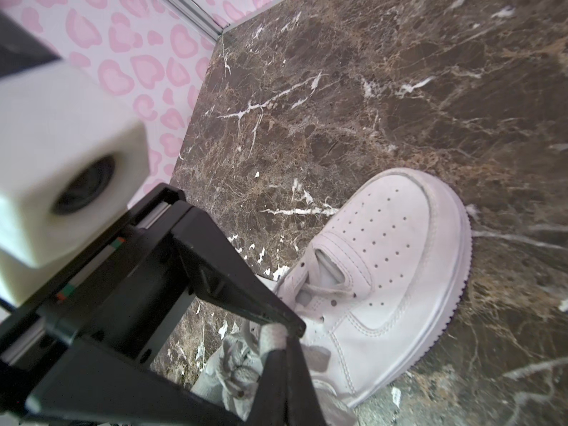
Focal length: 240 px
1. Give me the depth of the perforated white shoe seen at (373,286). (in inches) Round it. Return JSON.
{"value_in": 6}
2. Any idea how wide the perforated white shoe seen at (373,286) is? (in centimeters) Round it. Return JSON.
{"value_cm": 13}
